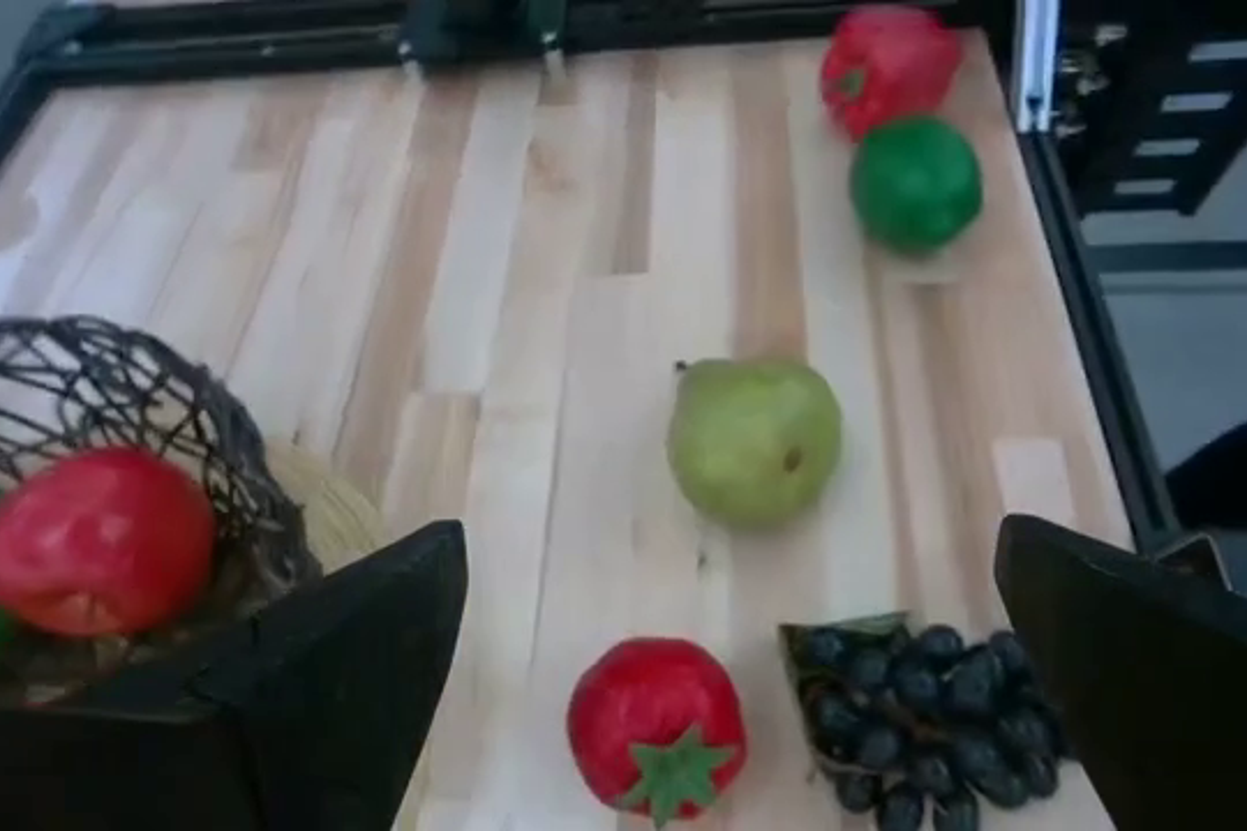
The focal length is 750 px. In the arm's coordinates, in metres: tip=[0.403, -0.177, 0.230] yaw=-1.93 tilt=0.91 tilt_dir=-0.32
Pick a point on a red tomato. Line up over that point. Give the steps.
Red tomato: at (656, 728)
Spot straight below the gripper: (725, 750)
Error right in the image ≈ -0.024 m
Error up in the image ≈ 0.006 m
Image right, in the arm's axes = (cos(yaw), sin(yaw)) = (cos(-1.93), sin(-1.93)) = (-0.352, -0.936)
Image up, in the arm's axes = (-sin(yaw), cos(yaw)) = (0.936, -0.352)
Move = error right × image right + error up × image up = -0.024 × (-0.352, -0.936) + 0.006 × (0.936, -0.352) = (0.014, 0.020) m
Goal = tip + move = (0.403, -0.177) + (0.014, 0.020) = (0.417, -0.157) m
Distance to move = √(0.014² + 0.020²) = 0.024 m
Already lined up (within 0.02 m)? 0.024 ≥ 0.02, so no
